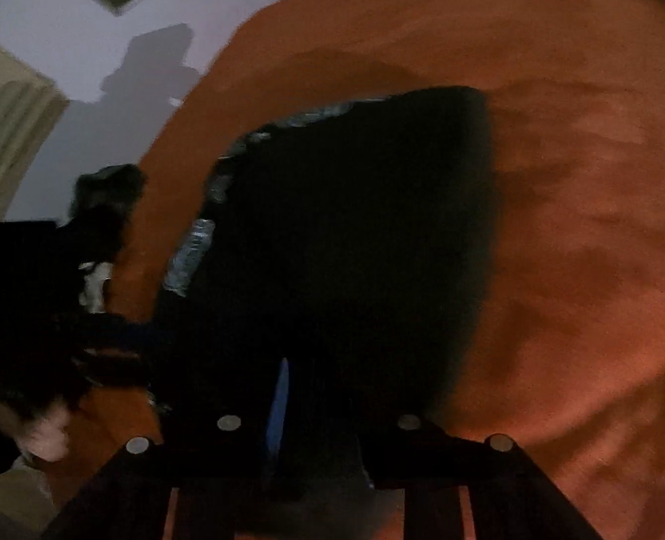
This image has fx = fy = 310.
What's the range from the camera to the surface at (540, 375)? about 13.1 cm
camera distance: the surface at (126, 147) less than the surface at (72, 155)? no
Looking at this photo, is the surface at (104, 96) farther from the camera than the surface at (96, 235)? yes
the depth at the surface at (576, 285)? about 13.7 cm
